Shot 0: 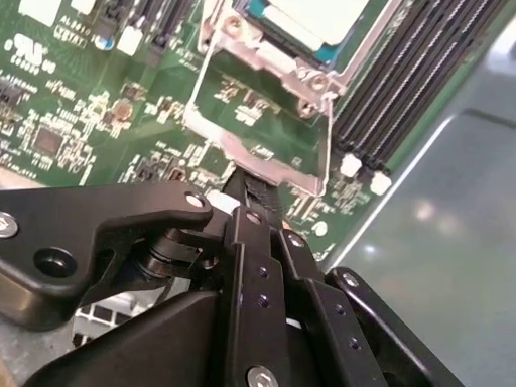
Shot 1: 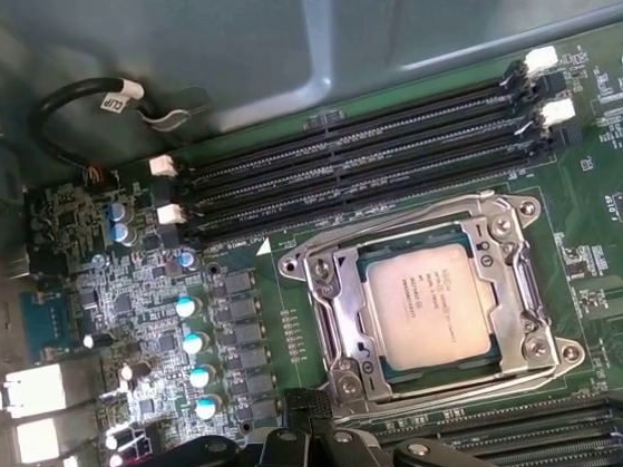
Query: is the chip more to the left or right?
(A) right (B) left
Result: A
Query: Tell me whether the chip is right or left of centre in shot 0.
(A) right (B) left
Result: B
